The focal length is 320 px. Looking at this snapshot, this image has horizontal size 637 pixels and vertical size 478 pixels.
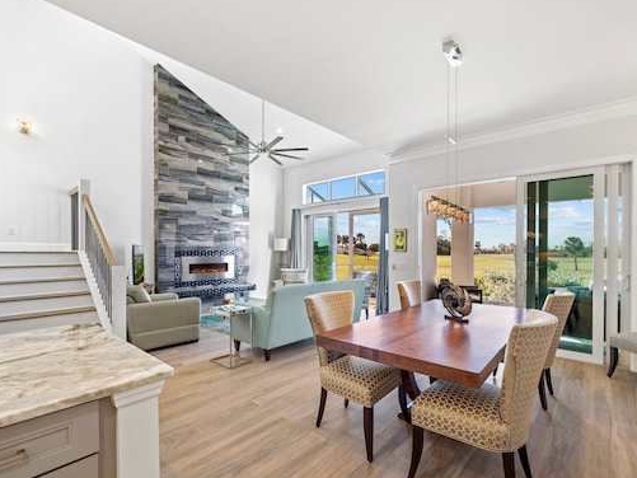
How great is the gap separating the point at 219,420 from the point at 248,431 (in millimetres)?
308

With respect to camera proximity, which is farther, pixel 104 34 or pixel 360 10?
pixel 104 34

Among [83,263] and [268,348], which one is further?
[83,263]

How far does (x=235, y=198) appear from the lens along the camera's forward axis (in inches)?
333

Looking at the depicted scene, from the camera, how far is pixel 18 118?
5667mm

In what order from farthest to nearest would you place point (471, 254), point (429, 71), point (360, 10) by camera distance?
point (471, 254), point (429, 71), point (360, 10)

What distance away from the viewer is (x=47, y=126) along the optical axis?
19.5 ft

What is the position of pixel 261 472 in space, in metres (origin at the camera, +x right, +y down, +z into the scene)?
(-0.33, 1.40, 1.89)

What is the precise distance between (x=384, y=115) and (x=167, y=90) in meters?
5.61

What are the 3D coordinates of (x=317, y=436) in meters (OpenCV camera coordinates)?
(0.00, 1.41, 2.24)

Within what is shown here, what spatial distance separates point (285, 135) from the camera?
7562 mm

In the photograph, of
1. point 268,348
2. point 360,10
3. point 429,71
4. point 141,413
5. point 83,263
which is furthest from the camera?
point 83,263

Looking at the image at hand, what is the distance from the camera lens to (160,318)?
4.32m

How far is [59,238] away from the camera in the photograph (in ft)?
19.8

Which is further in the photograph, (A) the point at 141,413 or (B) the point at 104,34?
(B) the point at 104,34

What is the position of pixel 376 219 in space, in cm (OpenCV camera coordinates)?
(137, -44, 728)

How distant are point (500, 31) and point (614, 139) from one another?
2.23 meters

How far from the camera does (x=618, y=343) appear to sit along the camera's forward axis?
292 centimetres

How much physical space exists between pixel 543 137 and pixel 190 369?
5013mm

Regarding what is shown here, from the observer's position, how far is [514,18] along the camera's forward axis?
2.23 m

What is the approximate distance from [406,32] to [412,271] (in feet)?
11.5

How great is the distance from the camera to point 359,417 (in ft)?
8.13

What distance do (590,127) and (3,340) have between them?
524cm
